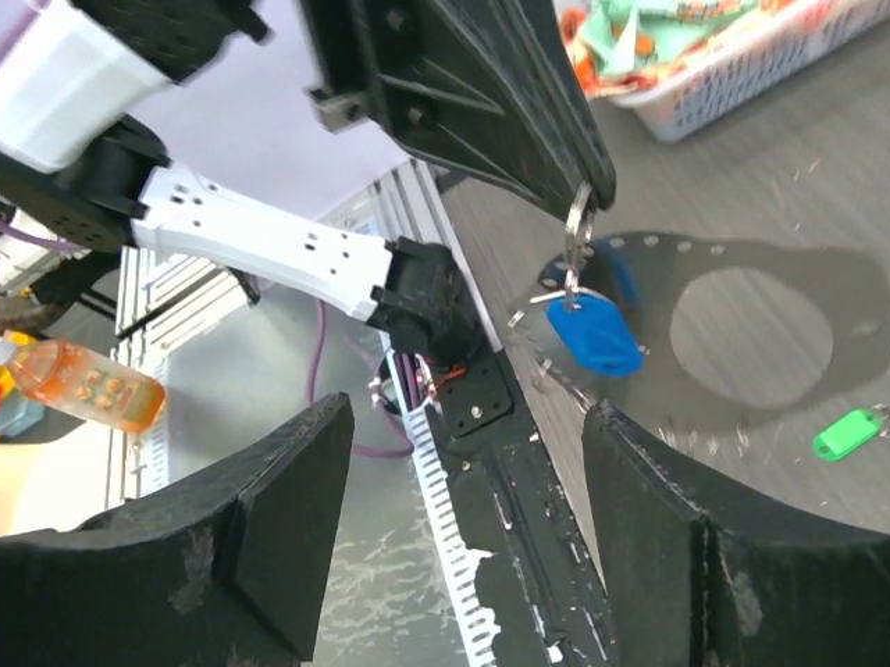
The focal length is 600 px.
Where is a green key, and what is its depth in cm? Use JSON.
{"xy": [854, 430], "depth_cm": 43.6}
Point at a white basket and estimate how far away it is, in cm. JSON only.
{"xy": [743, 68], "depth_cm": 55.8}
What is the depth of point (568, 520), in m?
0.507
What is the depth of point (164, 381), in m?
0.849
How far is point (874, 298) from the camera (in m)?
0.473
